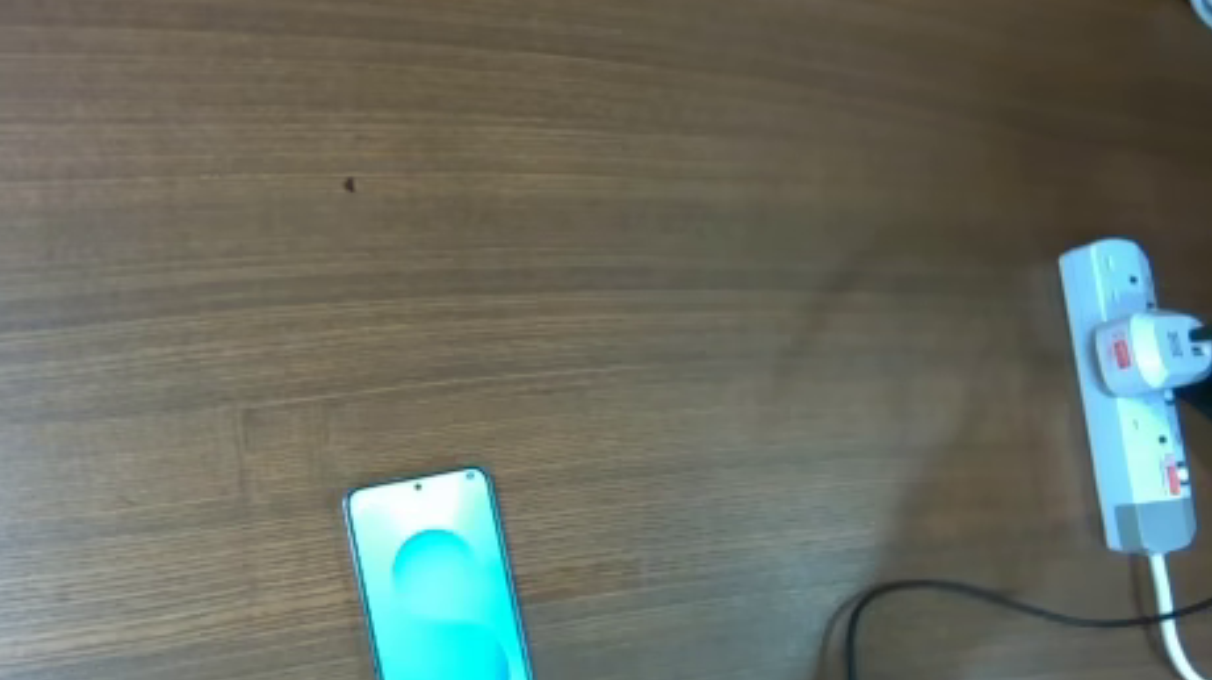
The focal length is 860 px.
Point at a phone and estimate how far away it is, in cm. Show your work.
Pixel: (428, 552)
Edge pixels: (374, 647), (518, 618)
Span in the image = √((518 - 374)² + (647 - 618)²) = 147 px
True span ≈ 6.8 cm
Depth = focal length · true span / span in the image = 860 · 6.8 / 147 = 39.8 cm
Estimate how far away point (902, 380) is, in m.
0.516
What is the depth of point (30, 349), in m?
0.362
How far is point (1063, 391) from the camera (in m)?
0.559
